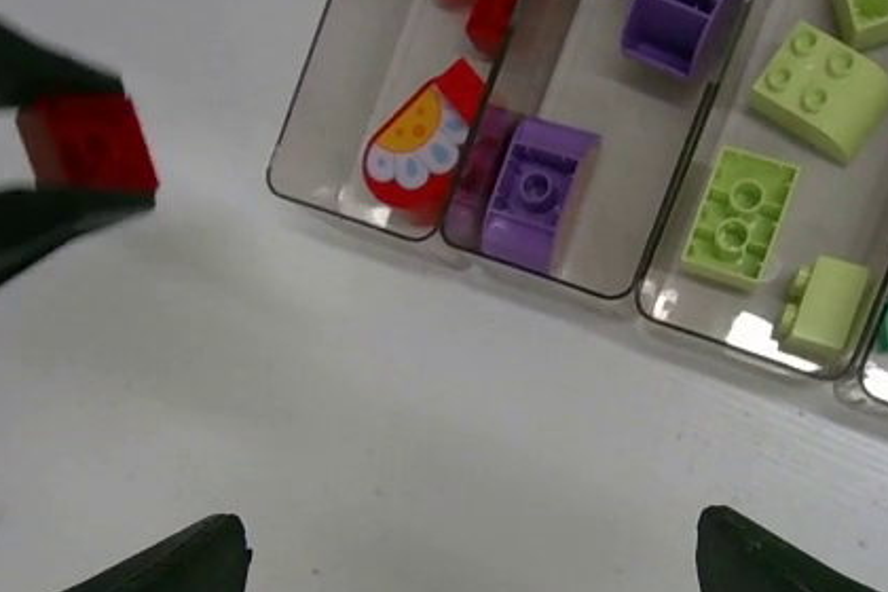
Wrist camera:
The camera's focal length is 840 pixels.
Versus the small red lego seen at (413, 155), is the green lego brick seen at (821, 87) further right or further left in the image? Return JSON. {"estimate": "right"}
Based on the photo, is the green lego brick seen at (821, 87) too wide to grip with fingers that open to 0.11 meters? Return JSON. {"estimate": false}
